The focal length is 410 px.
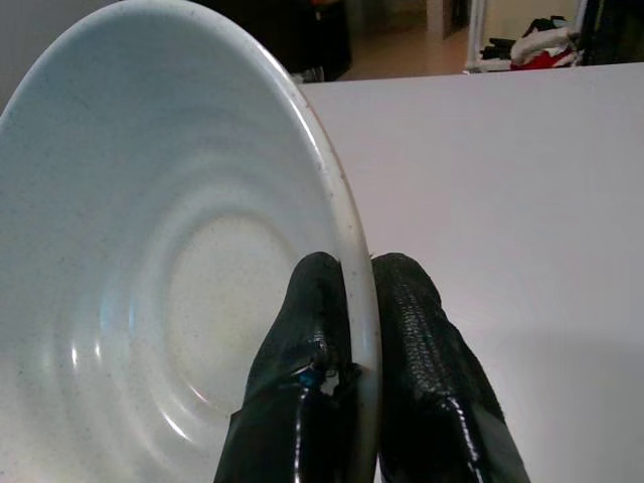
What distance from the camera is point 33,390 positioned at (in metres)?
0.143

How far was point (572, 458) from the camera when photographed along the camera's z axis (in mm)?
179

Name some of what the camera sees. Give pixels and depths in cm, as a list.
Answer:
- bowl (171, 262): 14.0 cm

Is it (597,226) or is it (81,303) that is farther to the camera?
(597,226)

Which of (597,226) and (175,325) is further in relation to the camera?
(597,226)

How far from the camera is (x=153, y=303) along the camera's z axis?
0.465 feet

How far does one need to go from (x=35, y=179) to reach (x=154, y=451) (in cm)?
10.4

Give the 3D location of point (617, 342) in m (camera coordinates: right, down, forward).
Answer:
(0.159, 0.057, 0.217)

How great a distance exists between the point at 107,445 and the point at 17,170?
10.3 cm

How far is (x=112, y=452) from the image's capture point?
0.149 metres

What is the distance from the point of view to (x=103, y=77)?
0.379 feet

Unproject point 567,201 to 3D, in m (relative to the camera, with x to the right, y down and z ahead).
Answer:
(0.195, -0.028, 0.321)

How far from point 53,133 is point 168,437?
0.360 ft

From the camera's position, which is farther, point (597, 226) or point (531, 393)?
point (597, 226)

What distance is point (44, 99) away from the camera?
122 millimetres

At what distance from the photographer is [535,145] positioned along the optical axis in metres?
0.402

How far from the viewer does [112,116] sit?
0.126 meters

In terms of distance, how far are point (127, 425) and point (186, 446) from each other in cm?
2.7
